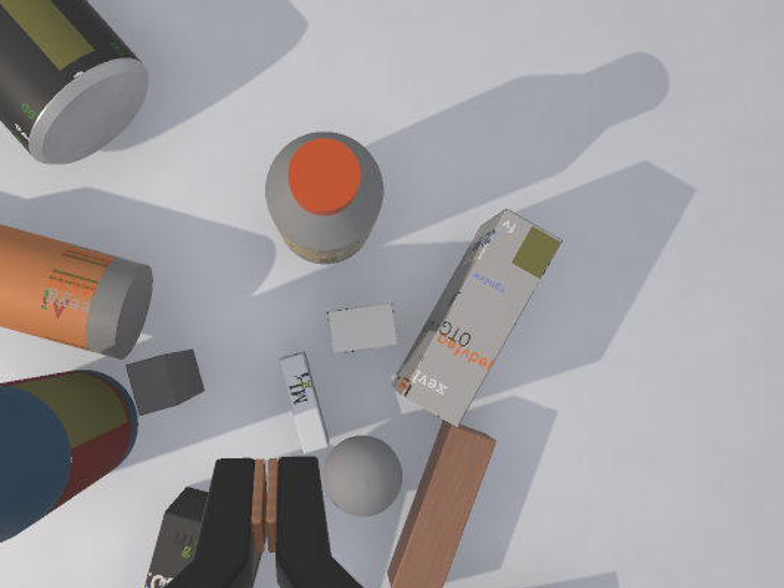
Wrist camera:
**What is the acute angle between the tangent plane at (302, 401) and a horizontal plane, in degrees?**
0

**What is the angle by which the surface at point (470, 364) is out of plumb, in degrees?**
90

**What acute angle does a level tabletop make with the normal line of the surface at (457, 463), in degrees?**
90

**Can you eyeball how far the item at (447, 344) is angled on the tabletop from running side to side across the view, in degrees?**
61

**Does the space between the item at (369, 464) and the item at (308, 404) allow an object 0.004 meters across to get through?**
No.

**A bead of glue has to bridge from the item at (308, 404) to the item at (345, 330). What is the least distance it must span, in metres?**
0.015

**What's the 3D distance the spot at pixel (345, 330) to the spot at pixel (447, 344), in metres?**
0.051

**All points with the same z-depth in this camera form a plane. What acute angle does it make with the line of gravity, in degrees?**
84

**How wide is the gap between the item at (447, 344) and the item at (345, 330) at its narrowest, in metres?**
0.014

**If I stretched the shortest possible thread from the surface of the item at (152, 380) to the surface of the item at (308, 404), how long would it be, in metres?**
0.047

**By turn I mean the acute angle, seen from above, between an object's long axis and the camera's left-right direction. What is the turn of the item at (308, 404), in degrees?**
75

